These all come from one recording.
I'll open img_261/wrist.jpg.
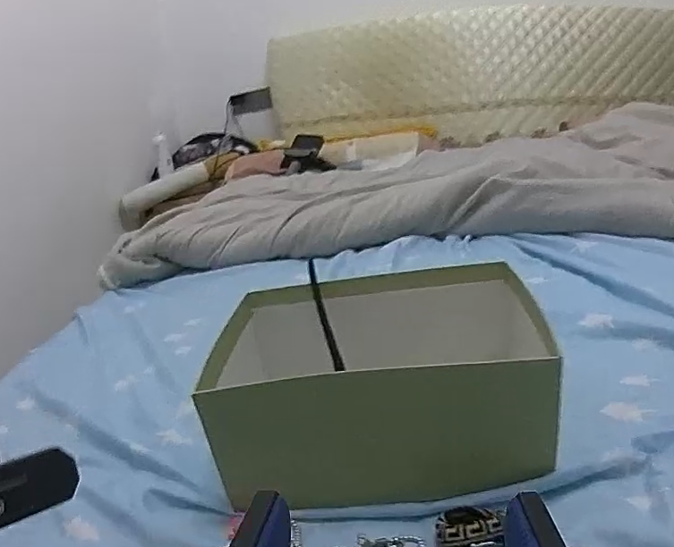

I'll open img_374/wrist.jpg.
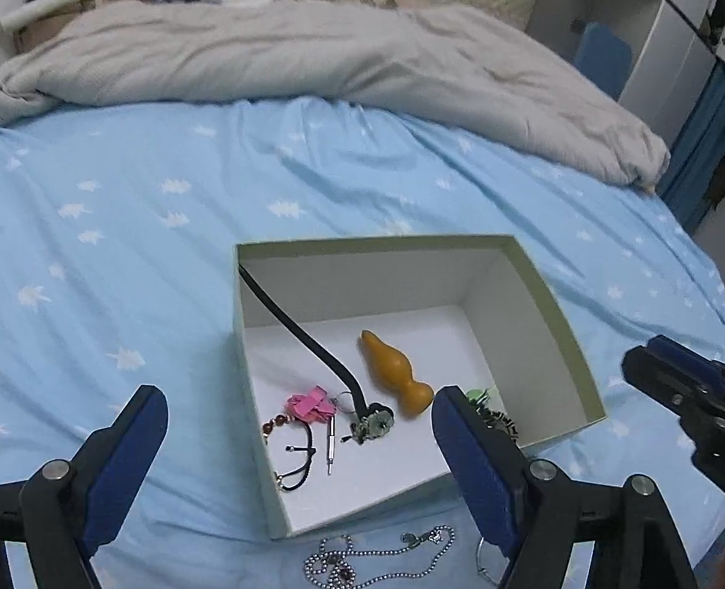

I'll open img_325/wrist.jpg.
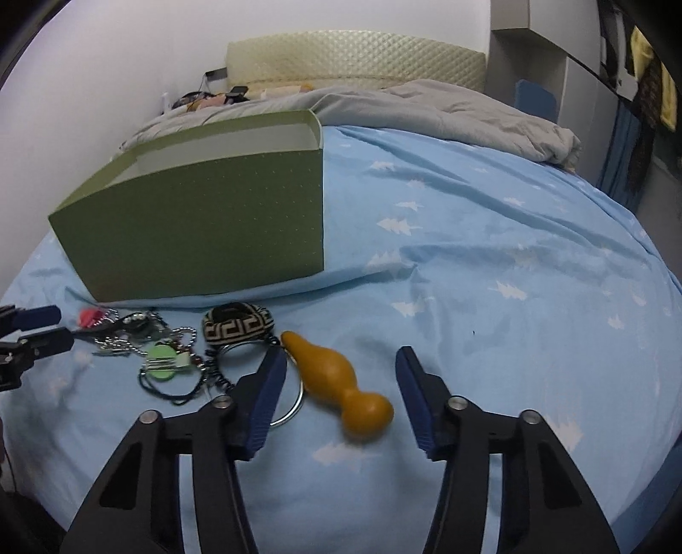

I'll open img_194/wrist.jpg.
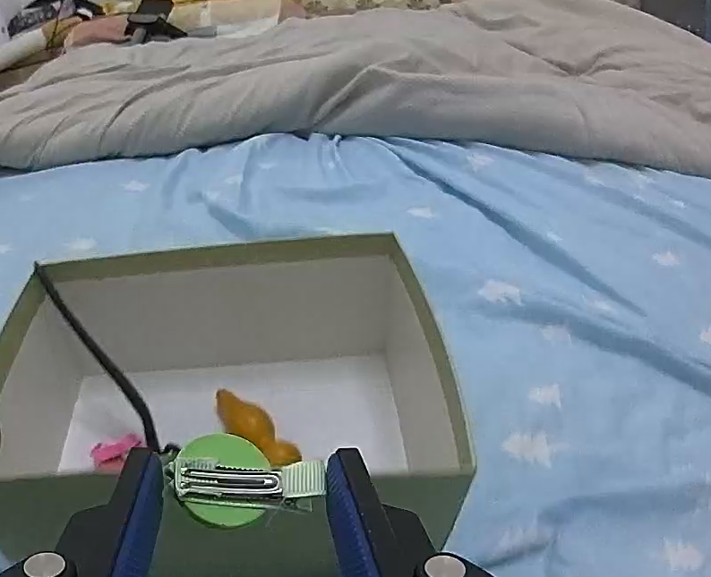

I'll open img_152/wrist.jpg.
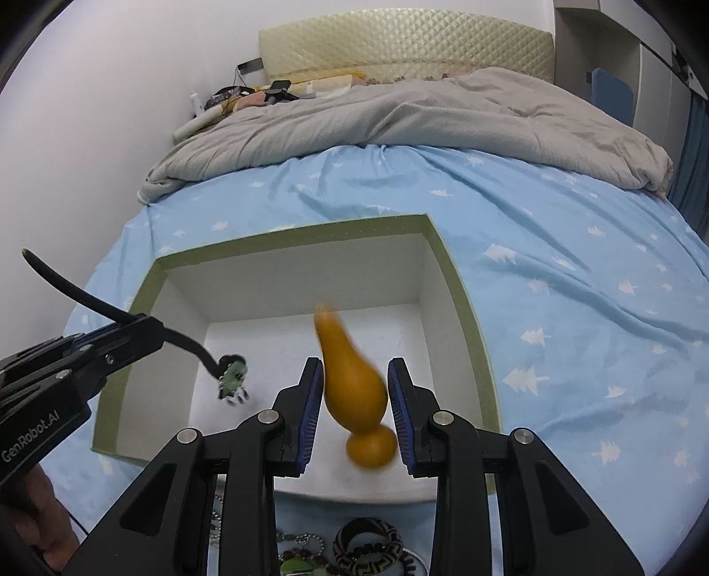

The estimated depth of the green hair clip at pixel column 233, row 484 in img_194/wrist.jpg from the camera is 0.12 m.
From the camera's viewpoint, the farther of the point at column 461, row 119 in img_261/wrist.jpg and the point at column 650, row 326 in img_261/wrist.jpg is the point at column 461, row 119 in img_261/wrist.jpg.
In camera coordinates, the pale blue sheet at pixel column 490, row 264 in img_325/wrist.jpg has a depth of 0.23 m.
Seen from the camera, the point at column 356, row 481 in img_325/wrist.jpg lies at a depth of 0.11 m.
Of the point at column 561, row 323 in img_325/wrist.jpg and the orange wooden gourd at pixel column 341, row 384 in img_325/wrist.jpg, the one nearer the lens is the orange wooden gourd at pixel column 341, row 384 in img_325/wrist.jpg.
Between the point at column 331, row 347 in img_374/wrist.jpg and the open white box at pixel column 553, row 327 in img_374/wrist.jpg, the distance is 0.19 m.
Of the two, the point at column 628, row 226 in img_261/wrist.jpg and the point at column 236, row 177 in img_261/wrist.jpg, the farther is the point at column 236, row 177 in img_261/wrist.jpg.
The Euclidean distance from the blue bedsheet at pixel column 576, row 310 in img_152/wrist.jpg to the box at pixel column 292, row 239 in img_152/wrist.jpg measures 0.30 m.
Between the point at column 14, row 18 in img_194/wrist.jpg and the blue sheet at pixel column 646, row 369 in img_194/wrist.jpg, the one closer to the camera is the blue sheet at pixel column 646, row 369 in img_194/wrist.jpg.
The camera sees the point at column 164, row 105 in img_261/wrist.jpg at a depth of 2.08 m.
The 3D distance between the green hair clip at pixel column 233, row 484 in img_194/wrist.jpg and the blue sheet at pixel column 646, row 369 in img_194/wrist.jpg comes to 0.39 m.
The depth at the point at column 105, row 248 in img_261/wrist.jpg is 1.69 m.
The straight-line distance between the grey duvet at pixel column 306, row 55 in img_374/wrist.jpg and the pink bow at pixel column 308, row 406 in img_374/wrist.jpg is 0.55 m.
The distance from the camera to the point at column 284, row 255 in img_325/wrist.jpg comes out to 0.18 m.
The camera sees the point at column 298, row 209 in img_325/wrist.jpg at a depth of 0.16 m.
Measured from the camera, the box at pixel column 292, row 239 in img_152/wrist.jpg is 0.20 m away.
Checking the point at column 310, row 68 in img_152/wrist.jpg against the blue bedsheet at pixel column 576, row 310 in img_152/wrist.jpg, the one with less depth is the blue bedsheet at pixel column 576, row 310 in img_152/wrist.jpg.
